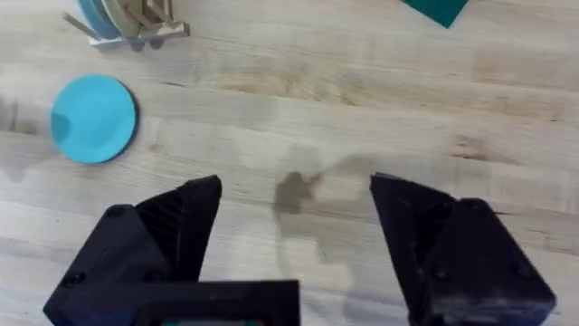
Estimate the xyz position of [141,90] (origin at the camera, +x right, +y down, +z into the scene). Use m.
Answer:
(-0.196, -0.088, 0.428)

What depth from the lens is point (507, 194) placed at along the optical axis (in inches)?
14.82

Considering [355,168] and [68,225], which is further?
[68,225]

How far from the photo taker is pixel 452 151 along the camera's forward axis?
0.39 meters

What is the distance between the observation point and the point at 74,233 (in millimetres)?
423

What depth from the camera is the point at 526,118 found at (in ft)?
1.25

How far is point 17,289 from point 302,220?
379mm

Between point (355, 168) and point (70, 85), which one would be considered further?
point (70, 85)

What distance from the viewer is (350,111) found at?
40.0 cm

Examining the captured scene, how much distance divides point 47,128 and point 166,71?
0.582ft

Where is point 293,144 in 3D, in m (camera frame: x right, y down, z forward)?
(0.000, -0.017, 0.404)

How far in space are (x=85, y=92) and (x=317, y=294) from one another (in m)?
0.39

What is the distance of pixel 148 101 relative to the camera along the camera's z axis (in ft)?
1.40

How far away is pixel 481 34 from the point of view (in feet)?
1.28

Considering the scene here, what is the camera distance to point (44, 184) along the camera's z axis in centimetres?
43.2

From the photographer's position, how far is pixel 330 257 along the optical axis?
391mm

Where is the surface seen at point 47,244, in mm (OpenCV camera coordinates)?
(-317, 112, 426)

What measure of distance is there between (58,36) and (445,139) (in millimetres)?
517

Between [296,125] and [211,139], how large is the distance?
108 mm

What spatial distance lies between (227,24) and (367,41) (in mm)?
178

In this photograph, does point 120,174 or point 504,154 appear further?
point 120,174
